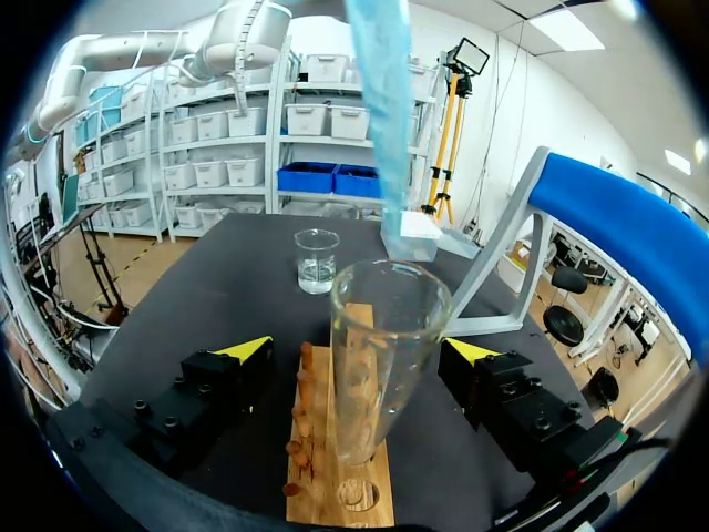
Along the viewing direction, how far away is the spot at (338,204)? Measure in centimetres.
209.8cm.
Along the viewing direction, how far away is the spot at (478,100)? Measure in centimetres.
175.5cm.
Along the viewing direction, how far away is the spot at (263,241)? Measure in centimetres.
48.4cm.
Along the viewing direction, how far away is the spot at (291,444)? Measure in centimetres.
11.0cm.
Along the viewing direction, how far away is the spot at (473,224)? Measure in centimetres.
235.9cm.
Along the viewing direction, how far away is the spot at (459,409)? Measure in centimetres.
20.1cm.
